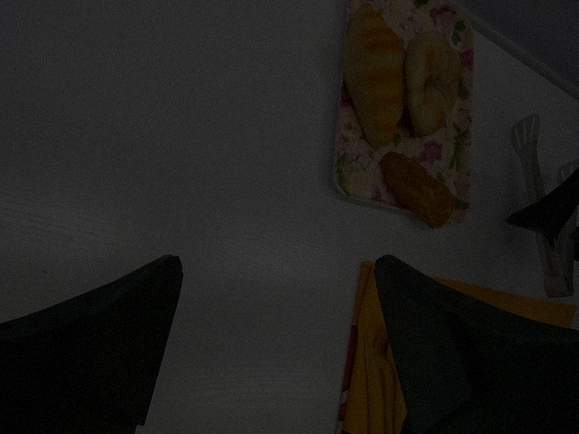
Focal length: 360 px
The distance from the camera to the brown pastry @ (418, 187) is 39.1 centimetres.
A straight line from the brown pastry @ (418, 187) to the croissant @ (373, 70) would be 13.3 centimetres long.
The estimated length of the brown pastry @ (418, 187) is 10.2 centimetres.
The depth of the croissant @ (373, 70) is 35.6 centimetres.
